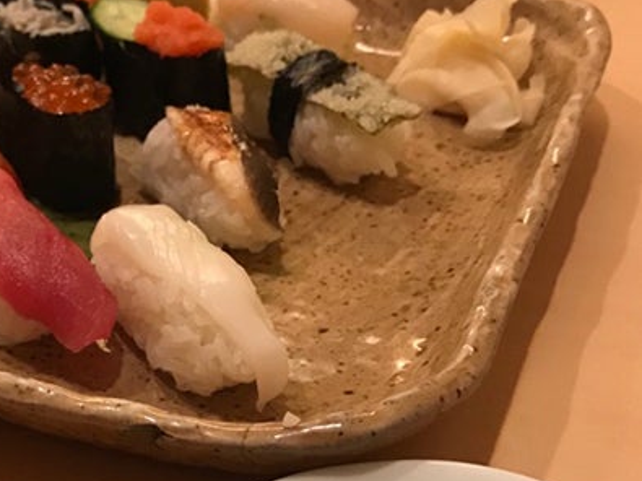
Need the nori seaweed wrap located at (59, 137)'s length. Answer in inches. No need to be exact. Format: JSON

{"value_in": 2}

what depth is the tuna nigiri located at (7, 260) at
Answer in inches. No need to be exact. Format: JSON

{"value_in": 18}

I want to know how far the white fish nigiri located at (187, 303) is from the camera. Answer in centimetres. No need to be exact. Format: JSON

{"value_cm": 44}

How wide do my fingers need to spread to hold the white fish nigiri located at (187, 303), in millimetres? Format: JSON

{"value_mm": 31}

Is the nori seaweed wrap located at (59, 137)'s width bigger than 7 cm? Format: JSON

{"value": false}

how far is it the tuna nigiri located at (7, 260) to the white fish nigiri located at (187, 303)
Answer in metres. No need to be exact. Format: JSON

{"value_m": 0.05}

